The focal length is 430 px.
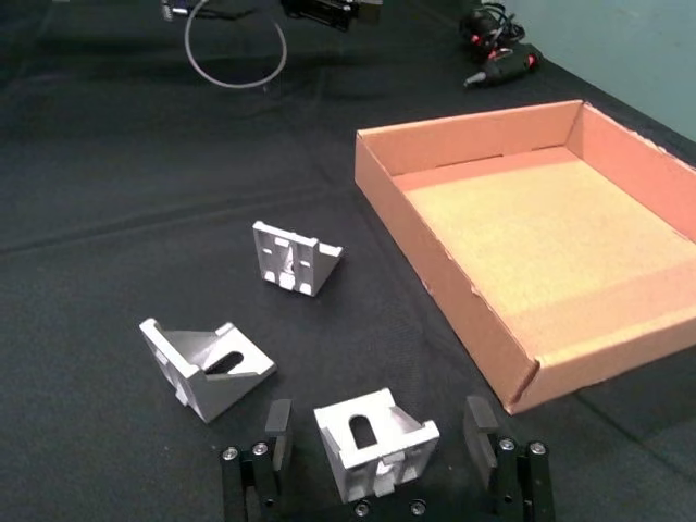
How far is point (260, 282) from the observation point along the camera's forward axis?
9.75 inches

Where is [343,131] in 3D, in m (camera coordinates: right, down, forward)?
(-0.004, -0.116, 0.378)

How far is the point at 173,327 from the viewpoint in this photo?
22.3cm

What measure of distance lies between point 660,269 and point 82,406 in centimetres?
33.2

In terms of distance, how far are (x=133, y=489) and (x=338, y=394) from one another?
9.1 cm

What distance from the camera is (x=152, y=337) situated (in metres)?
0.17

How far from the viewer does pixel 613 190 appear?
0.33 metres

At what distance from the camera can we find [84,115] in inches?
14.96

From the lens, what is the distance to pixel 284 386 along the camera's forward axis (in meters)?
0.20

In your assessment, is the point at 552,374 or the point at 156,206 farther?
the point at 156,206

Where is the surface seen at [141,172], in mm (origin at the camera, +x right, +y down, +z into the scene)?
(-155, -68, 322)

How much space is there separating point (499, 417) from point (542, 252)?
0.12m

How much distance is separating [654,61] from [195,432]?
2.781ft

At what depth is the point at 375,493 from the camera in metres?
0.17

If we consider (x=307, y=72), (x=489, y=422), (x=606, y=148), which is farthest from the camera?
(x=307, y=72)

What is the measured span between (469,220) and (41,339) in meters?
0.26

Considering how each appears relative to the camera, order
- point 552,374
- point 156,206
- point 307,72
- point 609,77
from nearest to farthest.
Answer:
point 552,374, point 156,206, point 307,72, point 609,77

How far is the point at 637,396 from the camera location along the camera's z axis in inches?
8.07

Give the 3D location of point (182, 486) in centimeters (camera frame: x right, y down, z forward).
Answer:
(-6.6, 9.0, 16.9)

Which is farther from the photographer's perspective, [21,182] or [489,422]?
[21,182]

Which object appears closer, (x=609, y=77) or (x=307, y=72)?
(x=307, y=72)

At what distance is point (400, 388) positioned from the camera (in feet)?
0.67

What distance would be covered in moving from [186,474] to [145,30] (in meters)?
0.56
